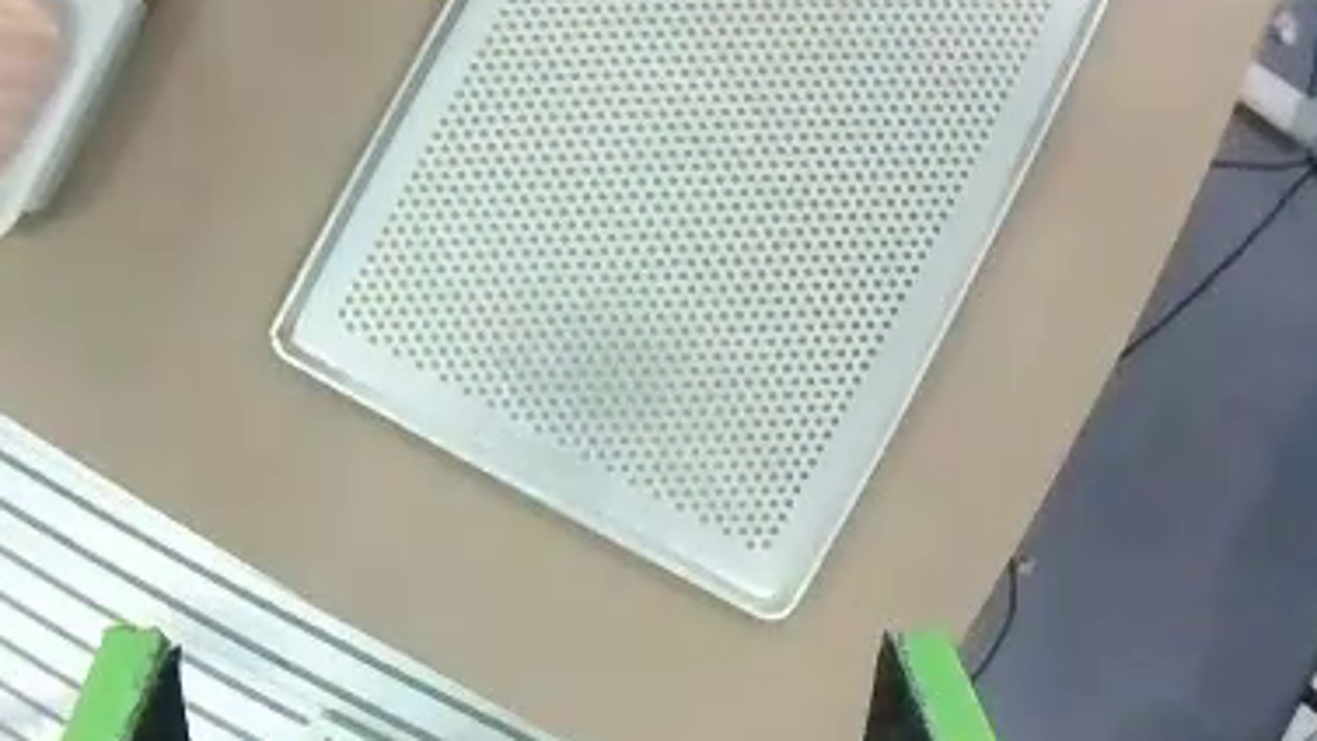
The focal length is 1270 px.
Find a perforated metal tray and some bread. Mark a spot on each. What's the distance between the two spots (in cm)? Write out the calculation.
Perforated metal tray: pixel (655, 239), depth ≈ 64.6 cm
Bread: pixel (5, 12), depth ≈ 62.8 cm
Gap across the image ≈ 36.6 cm
Depth gap = 64.6 - 62.8 = 1.8 cm
Straight-line distance = √(gap across the image² + depth gap²) = √(36.6² + 1.8²) = 36.6 cm
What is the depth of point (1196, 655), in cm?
148.0
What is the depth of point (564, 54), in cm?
64.7
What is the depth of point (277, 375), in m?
0.659
